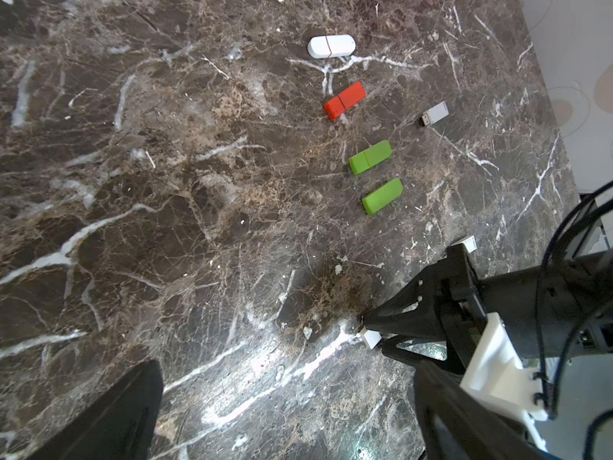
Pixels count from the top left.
Query: How far is point column 20, row 253 located from the uncapped drive @ column 434, row 114 in cm? Reply in plain English.
Result: I get 42.0 cm.
Query: How much distance separates the camera from the uncapped drive @ column 434, row 114 in cm? Reply in plain English.
Result: Close to 34.6 cm.
Query: Camera distance of point column 492, row 383 in cm? Reply in plain English.
Result: Maybe 16.0 cm.
Query: Can you tell me which is farther away, point column 44, row 158 or point column 432, row 144? Reply in plain English.
Result: Point column 432, row 144.
Query: Is point column 84, row 104 more than 7.4 cm from where the picture was taken? Yes or no?
Result: yes
Query: dist point column 44, row 158 to point column 432, row 144 in cm? Reply in plain English.
Result: About 39.1 cm.
